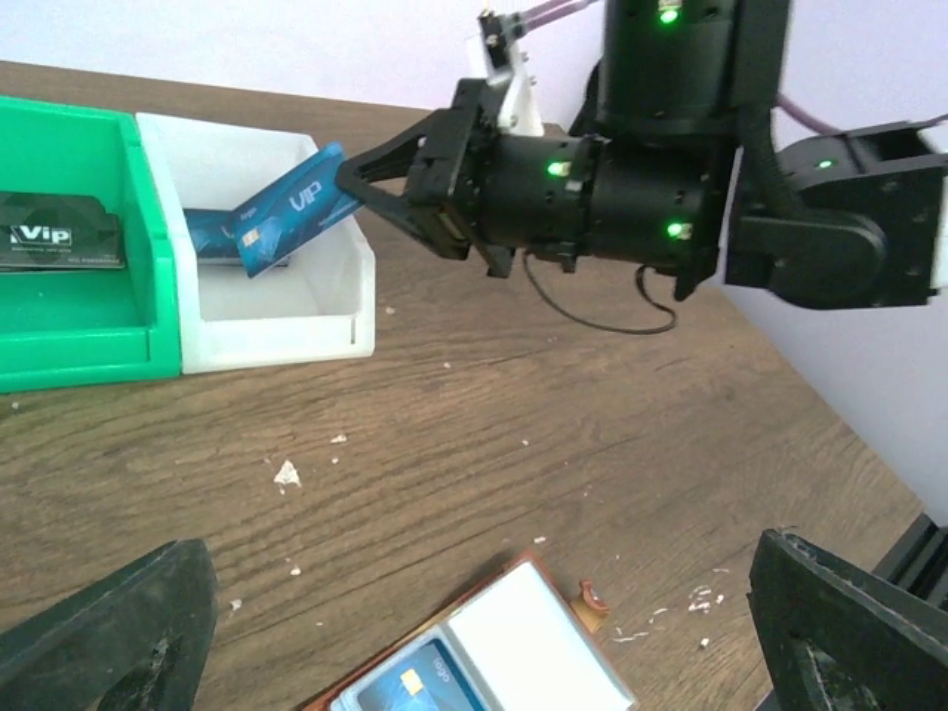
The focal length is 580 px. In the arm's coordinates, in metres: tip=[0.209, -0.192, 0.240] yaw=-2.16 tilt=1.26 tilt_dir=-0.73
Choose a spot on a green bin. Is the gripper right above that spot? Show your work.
Green bin: pixel (67, 336)
Spot straight below the gripper: below the picture
Offset right in the picture ~ -0.151 m
Offset up in the picture ~ 0.172 m
Picture right, in the arm's axes = (cos(yaw), sin(yaw)) = (cos(-2.16), sin(-2.16)) = (-0.556, -0.831)
Picture up, in the arm's axes = (-sin(yaw), cos(yaw)) = (0.831, -0.556)
Move = offset right * picture right + offset up * picture up = -0.151 * (-0.556, -0.831) + 0.172 * (0.831, -0.556) = (0.227, 0.030) m
New position = tip + move = (0.209, -0.192) + (0.227, 0.030) = (0.436, -0.162) m
Distance to move = sqrt(0.227**2 + 0.030**2) = 0.229 m
Lined up (within 0.02 m)? 0.229 >= 0.02, so no
